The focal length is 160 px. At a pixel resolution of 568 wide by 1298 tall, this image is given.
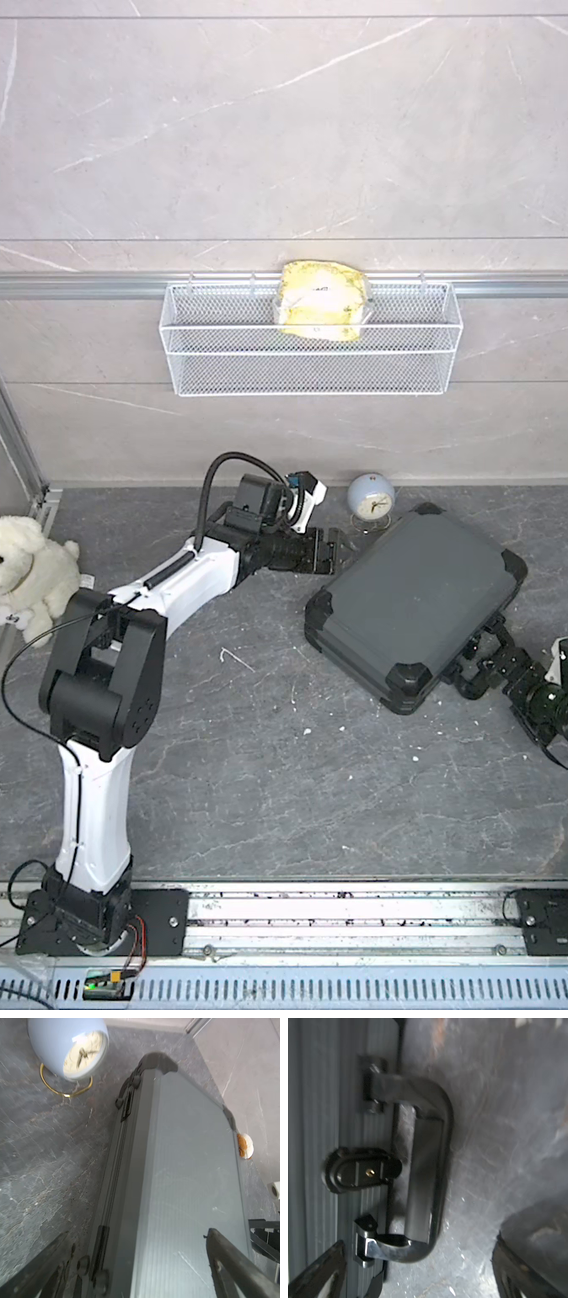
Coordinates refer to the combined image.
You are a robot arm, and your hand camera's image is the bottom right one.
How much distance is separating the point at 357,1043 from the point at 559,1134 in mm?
134

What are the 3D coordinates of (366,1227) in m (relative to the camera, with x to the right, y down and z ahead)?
(-0.052, 0.054, 0.130)

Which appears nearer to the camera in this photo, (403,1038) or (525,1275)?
(525,1275)

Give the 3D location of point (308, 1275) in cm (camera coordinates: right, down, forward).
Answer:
(-4.8, 4.4, 6.2)

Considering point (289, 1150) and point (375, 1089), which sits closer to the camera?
point (289, 1150)

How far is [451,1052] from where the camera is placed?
117mm

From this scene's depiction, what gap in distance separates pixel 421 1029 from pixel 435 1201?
13.3 cm

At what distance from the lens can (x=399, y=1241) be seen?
130 mm

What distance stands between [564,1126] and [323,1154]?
0.141 metres

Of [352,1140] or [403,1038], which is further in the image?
[403,1038]

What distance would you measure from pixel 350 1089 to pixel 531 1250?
0.494 ft

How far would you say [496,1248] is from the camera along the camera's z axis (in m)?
0.095

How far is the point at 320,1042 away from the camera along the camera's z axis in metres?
0.090

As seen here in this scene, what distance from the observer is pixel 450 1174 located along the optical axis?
0.409ft

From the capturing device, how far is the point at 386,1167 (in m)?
0.132

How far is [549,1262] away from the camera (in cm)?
9.0

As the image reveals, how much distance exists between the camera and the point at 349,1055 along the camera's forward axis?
0.341ft
